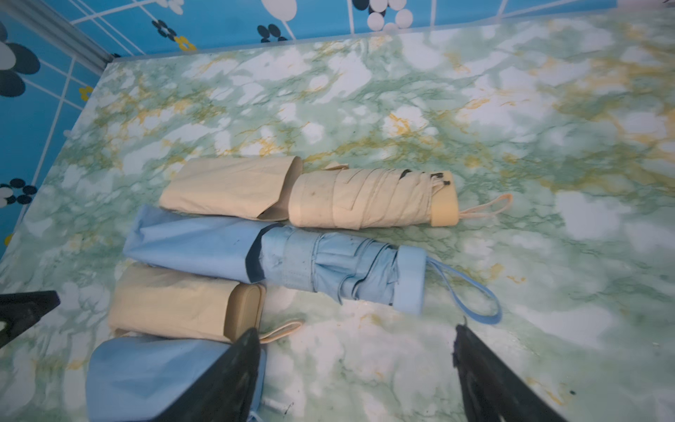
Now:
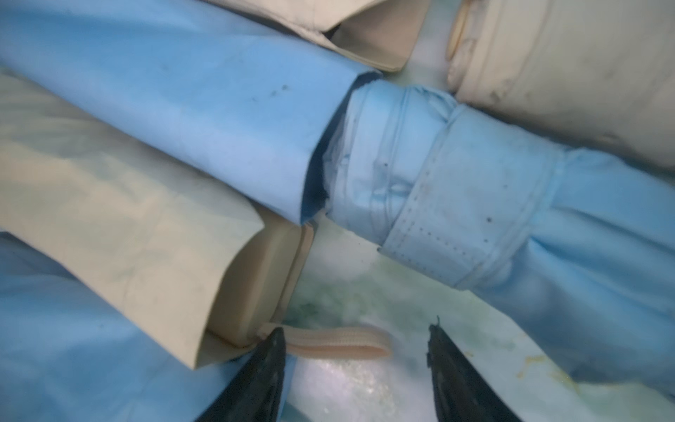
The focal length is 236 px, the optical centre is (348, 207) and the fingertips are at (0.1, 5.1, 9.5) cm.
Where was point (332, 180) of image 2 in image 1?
[262, 265]
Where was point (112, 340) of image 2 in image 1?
[186, 352]
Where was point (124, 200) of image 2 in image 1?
[191, 292]
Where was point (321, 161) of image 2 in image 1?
[257, 260]
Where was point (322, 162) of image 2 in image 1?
[258, 260]
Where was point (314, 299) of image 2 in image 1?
[271, 323]
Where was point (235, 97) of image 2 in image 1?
[222, 248]
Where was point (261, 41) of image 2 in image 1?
[232, 226]
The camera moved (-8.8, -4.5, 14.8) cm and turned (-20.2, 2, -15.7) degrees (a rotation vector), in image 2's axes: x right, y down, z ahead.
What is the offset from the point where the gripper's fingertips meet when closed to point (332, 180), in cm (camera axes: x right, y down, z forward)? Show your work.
Same point in image 1: (262, 265)
Lens distortion: small
Without the rotation = (262, 265) rotated by (20.2, -2, 15.7) degrees = (252, 155)
Disparity in x = 252 - 332 = -80 px
Pixels from centre = 252 - 348 = -96 px
Depth = (focal length × move right - pixels from centre × move ahead) / disparity = (236 × (-8.8) - (-96) × 14.8) / (-80) = (-2076.8 - (-1420.8)) / (-80) = -656 / (-80) = 8.2 cm
Right of the camera = (x - centre x) × depth / focal length = (332 - 348) × 8.2 / 236 = -0.6 cm
Down from the camera = (y - centre y) × depth / focal length = (180 - 207) × 8.2 / 236 = -0.9 cm
From the fingertips = (right, down, depth) - fingertips = (-0.6, -0.9, 8.2) - (0.1, 5.1, 9.5) = (-0.7, -6.0, -1.3) cm
If I closed now, would that point be between the fingertips? no
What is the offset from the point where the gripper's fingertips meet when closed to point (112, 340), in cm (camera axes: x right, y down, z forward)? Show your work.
Same point in image 1: (186, 352)
Lens distortion: small, but non-square pixels can throw off triangulation
Estimated depth ≈ 7.9 cm
Right of the camera ≈ -7.9 cm
Down from the camera ≈ 4.2 cm
From the fingertips = (right, down, depth) - fingertips = (-7.9, 4.2, 7.9) - (0.1, 5.1, 9.5) = (-8.0, -0.9, -1.6) cm
If I closed now, would that point be between the fingertips? no
